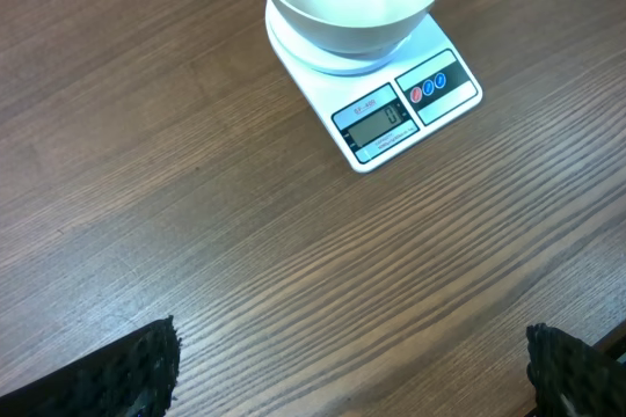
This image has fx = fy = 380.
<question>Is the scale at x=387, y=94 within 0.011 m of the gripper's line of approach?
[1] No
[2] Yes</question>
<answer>[1] No</answer>
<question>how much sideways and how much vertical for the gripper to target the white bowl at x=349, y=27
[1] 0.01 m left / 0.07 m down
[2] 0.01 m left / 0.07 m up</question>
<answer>[2] 0.01 m left / 0.07 m up</answer>
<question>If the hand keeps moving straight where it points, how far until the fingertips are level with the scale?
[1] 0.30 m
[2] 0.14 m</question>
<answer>[1] 0.30 m</answer>
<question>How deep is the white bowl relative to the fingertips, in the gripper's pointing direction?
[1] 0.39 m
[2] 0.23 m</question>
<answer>[2] 0.23 m</answer>
